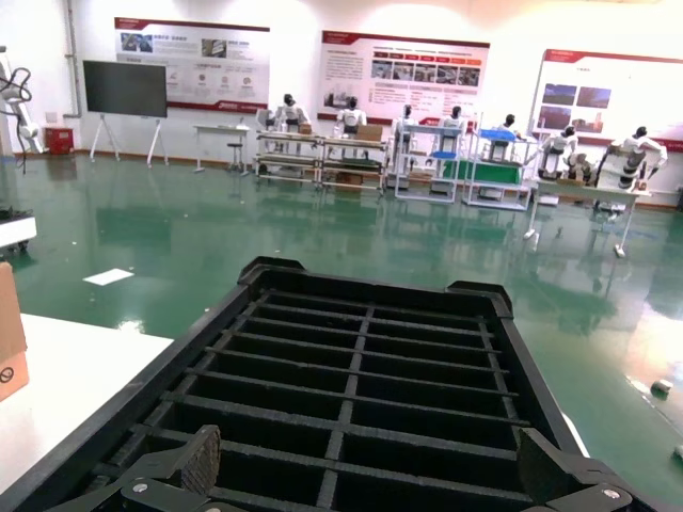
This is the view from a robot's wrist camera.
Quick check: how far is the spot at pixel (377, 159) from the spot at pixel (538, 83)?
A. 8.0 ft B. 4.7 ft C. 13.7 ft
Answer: A. 8.0 ft
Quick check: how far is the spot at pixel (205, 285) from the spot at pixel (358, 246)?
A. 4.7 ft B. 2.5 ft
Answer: A. 4.7 ft
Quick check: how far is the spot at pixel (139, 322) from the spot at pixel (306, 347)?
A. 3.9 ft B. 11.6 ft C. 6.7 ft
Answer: C. 6.7 ft
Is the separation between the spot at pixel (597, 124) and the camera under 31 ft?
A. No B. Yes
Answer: B. Yes
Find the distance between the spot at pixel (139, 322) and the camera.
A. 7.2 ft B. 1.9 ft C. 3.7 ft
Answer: A. 7.2 ft
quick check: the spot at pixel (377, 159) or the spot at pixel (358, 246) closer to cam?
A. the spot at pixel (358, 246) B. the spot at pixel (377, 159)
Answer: A. the spot at pixel (358, 246)
